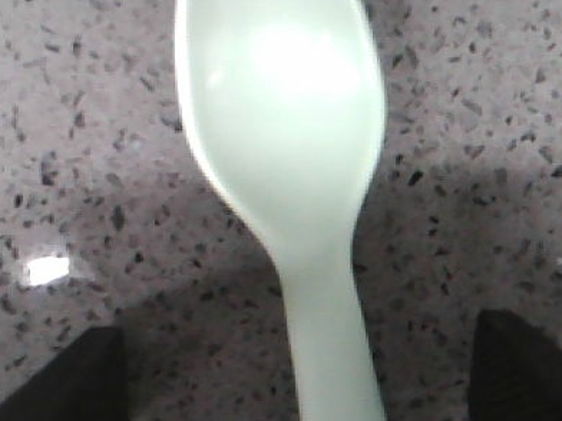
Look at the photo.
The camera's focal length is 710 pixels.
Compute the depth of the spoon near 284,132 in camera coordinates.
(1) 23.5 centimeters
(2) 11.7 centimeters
(2)
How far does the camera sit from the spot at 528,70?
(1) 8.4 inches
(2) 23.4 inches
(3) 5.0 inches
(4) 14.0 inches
(3)
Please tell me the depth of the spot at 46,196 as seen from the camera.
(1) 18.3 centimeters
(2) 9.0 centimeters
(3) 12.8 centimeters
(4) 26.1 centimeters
(3)
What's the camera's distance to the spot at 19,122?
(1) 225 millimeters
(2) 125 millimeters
(2)
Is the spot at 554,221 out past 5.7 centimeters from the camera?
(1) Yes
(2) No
(1)
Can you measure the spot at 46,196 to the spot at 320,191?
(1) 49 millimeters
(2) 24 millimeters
(1)
